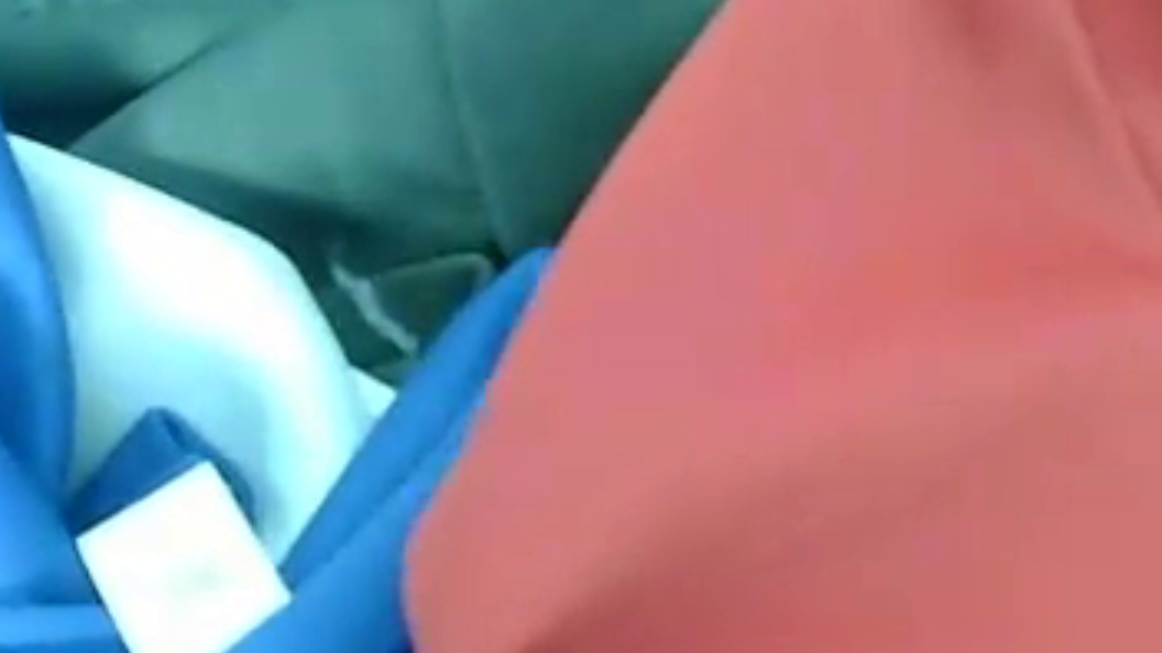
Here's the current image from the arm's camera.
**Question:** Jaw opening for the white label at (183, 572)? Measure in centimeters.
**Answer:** I'd say 1.4cm.

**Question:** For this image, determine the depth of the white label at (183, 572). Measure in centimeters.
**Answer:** Looks like 12.9cm.

